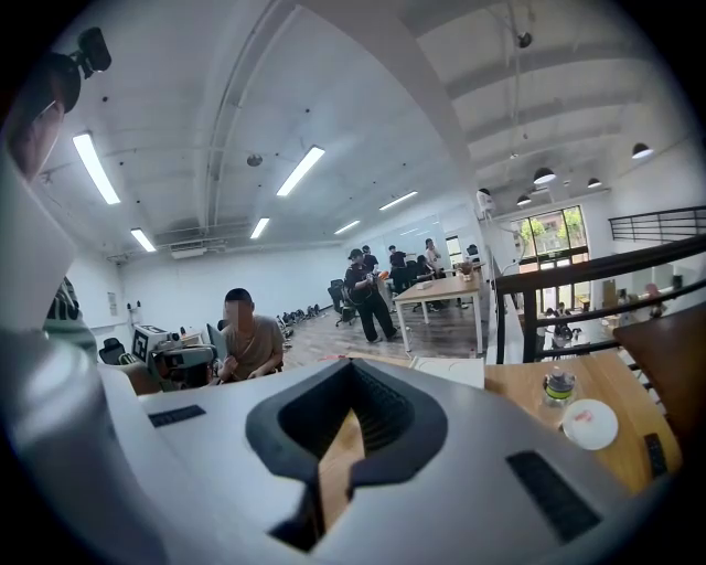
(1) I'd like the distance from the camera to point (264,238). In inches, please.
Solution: ~196.5 in
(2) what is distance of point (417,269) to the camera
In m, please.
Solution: ~3.486 m
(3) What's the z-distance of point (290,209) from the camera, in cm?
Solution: ~468.4 cm
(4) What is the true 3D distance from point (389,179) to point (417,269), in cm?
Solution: ~303.4 cm
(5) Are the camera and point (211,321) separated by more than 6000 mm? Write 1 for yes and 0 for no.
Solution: 0
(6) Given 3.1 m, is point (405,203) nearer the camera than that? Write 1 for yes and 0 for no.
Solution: 0
